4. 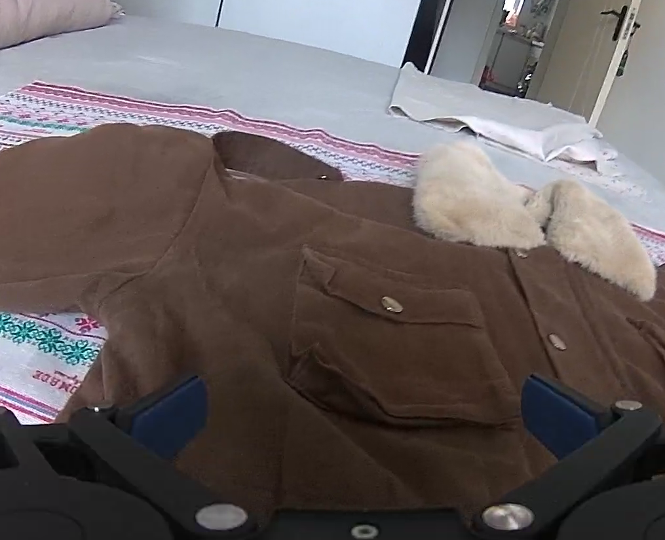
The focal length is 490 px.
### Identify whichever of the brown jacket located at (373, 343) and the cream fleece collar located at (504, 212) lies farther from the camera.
cream fleece collar

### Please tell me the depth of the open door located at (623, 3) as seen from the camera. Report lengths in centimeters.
166.2

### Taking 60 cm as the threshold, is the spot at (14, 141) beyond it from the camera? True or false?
False

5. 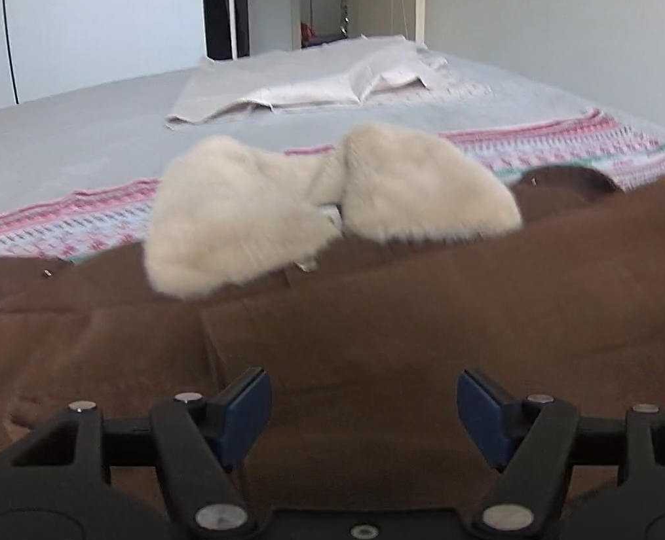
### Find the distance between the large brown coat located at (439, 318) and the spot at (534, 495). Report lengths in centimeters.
18.8

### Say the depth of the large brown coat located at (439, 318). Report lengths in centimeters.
25.0

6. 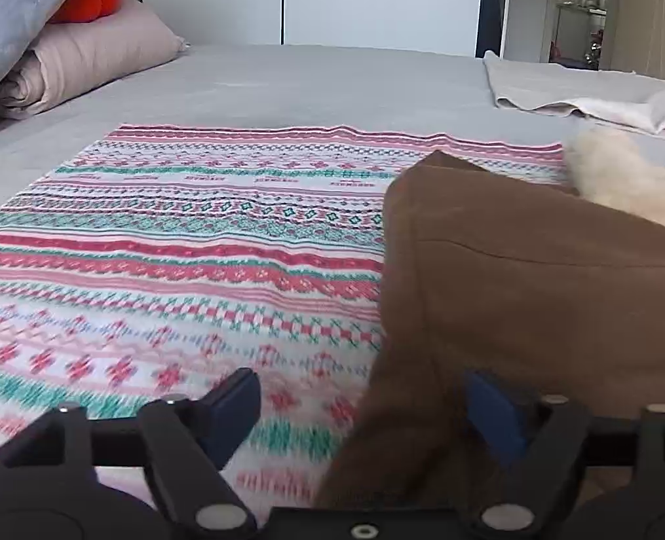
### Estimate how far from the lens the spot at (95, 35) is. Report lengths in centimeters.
83.8

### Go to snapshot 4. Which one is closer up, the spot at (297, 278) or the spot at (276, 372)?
spot at (276, 372)

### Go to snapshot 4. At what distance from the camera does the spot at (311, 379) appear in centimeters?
22.1

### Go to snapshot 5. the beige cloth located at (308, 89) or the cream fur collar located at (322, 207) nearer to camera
cream fur collar

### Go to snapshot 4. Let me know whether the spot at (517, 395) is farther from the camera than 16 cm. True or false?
True

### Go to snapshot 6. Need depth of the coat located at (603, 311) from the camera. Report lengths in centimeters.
21.9

